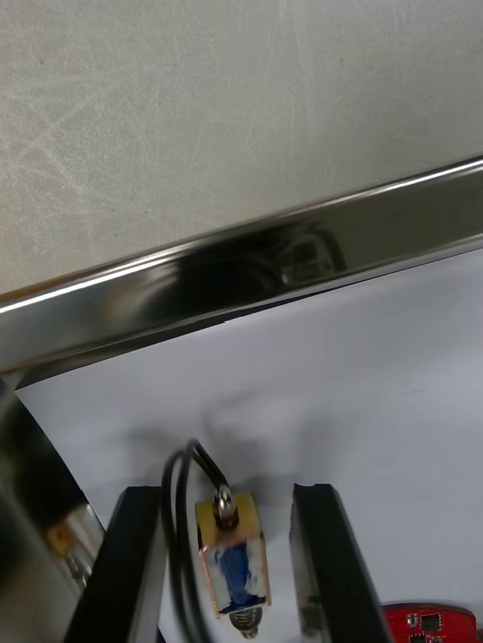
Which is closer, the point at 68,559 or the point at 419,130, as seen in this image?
the point at 419,130

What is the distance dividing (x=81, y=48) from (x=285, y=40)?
0.039m

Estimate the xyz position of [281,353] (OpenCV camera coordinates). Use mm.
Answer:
(12, 10, 95)

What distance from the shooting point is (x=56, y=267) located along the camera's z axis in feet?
0.289

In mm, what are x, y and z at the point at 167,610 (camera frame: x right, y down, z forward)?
(-20, 91, 119)

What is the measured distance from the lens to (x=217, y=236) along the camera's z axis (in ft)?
0.188

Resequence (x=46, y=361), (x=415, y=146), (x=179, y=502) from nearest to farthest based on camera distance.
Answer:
(x=46, y=361) < (x=415, y=146) < (x=179, y=502)

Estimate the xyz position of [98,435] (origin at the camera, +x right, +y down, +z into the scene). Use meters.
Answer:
(-0.034, 0.031, 0.099)

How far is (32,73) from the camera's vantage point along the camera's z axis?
0.075m

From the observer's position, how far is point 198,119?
8.0 centimetres

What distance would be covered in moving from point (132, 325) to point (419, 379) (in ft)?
0.246

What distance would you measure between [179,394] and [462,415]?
74 millimetres

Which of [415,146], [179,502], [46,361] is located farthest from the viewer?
[179,502]

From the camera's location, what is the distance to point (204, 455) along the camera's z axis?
0.103 m

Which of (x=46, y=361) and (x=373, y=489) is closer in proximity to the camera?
(x=46, y=361)

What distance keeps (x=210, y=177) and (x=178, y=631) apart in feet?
0.448

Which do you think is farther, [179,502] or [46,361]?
[179,502]

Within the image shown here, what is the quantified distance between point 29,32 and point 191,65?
3.1 centimetres

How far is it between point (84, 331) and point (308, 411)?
0.204ft

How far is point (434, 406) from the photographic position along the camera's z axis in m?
0.102

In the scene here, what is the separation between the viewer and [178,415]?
0.099m

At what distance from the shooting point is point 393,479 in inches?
4.30

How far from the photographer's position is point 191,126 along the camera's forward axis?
3.15 inches
